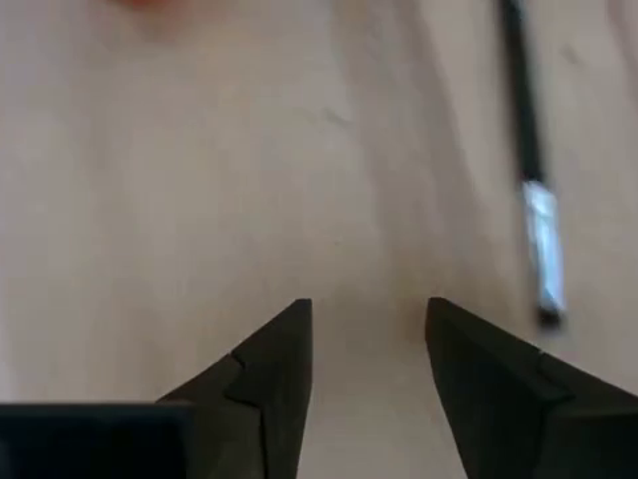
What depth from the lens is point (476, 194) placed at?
112 mm

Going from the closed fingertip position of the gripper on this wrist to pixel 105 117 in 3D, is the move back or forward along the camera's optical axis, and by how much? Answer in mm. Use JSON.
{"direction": "forward", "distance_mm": 20}

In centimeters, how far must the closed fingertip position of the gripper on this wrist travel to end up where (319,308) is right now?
1.5

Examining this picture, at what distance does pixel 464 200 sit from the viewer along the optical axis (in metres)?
0.113

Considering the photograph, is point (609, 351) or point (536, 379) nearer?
point (536, 379)

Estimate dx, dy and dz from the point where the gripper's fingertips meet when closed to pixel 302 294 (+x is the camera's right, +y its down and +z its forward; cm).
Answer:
(-1.7, -0.4, 1.0)

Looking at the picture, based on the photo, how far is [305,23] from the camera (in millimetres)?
121

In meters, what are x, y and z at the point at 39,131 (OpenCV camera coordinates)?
(-0.085, -0.033, 0.132)

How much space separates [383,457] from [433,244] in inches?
2.29

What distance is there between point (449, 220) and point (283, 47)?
0.067 meters

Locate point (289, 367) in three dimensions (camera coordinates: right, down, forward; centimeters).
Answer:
(-0.5, 2.2, 7.4)

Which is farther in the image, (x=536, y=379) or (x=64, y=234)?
(x=64, y=234)

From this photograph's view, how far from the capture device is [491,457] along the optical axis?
2.85 inches

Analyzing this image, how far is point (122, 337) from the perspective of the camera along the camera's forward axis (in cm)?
12.6

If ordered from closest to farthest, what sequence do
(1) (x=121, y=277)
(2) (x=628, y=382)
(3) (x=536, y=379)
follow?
1. (3) (x=536, y=379)
2. (2) (x=628, y=382)
3. (1) (x=121, y=277)

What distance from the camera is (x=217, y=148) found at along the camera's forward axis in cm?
12.3

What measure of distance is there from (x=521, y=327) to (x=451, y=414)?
0.035m

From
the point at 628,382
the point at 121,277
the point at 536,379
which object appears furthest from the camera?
the point at 121,277

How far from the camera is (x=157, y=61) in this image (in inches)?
4.99

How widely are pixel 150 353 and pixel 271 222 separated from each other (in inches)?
2.03

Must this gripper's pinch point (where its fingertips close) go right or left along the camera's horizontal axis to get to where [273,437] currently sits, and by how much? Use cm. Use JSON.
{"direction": "left", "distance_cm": 1.9}

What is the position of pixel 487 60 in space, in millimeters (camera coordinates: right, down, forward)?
(45, -47, 113)

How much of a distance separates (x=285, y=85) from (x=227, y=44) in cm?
2.1

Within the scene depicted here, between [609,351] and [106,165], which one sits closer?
[609,351]

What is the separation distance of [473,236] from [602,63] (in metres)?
0.055

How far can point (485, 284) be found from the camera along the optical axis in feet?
0.365

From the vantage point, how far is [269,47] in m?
0.122
